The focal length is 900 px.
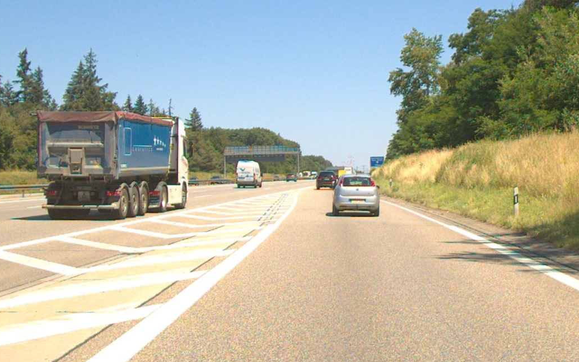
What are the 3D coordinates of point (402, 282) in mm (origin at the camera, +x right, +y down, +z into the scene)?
(1625, 1400, 12986)

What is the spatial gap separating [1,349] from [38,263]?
26.6 ft

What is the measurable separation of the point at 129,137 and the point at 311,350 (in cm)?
2326

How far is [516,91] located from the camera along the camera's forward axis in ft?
179

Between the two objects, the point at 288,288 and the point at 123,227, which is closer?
the point at 288,288

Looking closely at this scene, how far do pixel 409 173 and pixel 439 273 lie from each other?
54039mm

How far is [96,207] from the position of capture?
29.0 m

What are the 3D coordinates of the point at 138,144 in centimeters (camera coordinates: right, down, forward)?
(-518, -121, 3170)

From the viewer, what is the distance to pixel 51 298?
450 inches

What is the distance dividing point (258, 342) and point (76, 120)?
67.5 feet

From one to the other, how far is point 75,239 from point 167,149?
52.2 ft

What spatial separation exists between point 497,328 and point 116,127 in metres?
21.5

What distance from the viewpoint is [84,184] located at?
28682mm

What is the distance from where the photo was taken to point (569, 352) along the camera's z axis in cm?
769

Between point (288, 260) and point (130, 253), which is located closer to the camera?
point (288, 260)

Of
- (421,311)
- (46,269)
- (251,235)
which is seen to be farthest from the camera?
(251,235)

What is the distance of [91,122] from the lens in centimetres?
2789

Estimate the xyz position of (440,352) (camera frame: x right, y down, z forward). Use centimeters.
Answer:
(132, 142, 780)

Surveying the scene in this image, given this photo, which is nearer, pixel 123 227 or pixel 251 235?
pixel 251 235

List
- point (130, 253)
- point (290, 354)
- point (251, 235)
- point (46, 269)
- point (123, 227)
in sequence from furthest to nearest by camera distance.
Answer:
point (123, 227) > point (251, 235) > point (130, 253) > point (46, 269) > point (290, 354)

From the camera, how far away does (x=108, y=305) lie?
10.9 meters

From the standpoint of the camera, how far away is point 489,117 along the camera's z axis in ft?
230

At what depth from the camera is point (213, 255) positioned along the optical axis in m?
17.6
